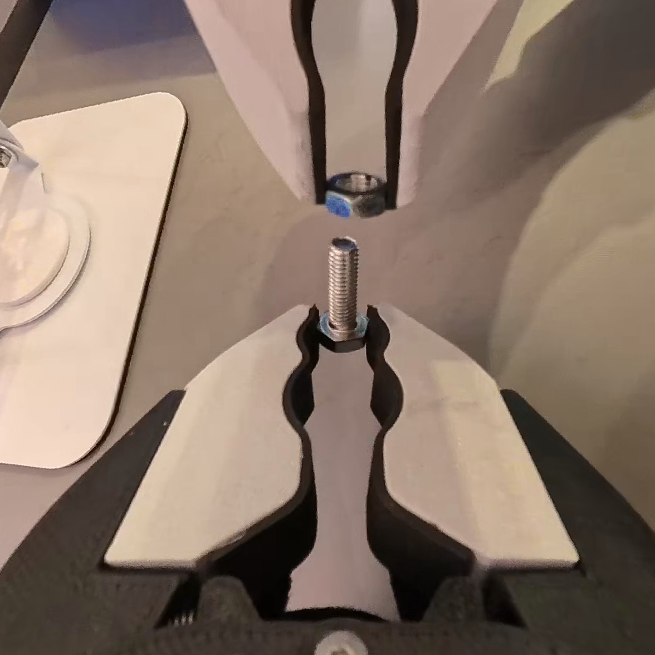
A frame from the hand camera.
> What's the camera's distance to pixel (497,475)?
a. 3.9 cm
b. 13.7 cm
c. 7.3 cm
c. 7.3 cm
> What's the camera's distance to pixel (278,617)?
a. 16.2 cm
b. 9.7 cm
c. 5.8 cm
a. 16.2 cm
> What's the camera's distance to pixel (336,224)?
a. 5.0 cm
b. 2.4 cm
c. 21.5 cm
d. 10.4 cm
c. 21.5 cm
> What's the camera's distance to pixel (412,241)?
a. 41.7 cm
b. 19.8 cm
b. 19.8 cm
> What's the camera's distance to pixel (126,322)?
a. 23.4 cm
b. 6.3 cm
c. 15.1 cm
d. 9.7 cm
a. 23.4 cm
